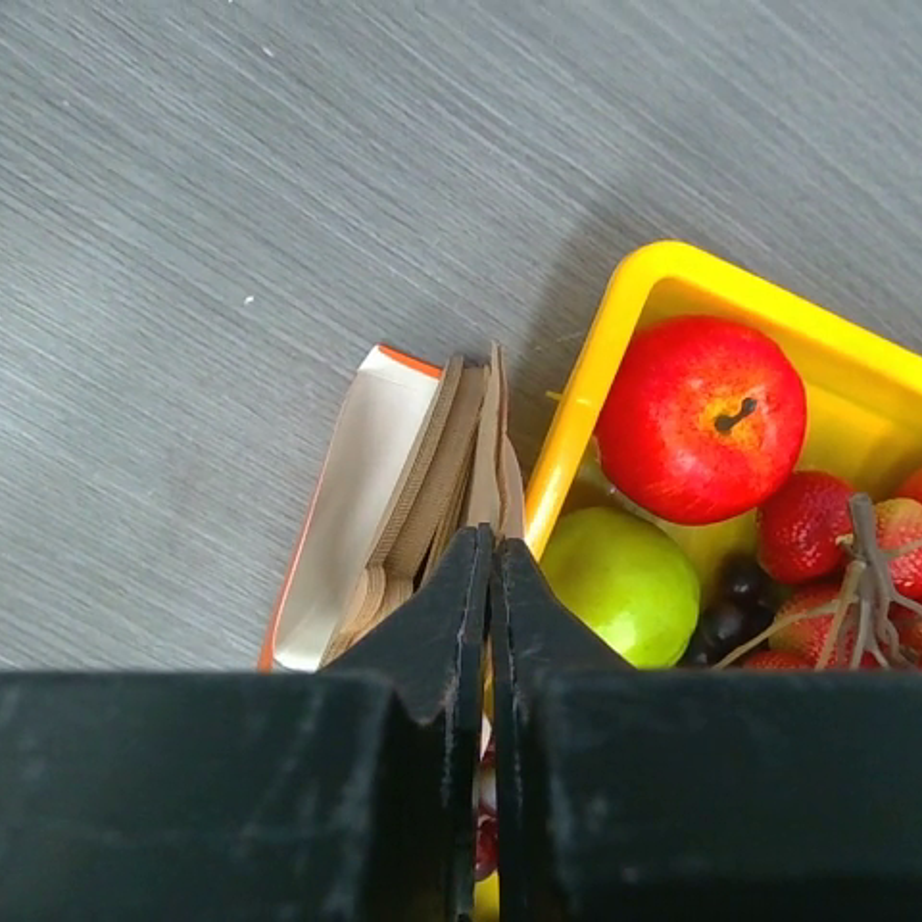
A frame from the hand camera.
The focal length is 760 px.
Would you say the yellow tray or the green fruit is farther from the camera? The yellow tray is more distant.
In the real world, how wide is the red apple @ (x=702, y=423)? About 6.9 cm.
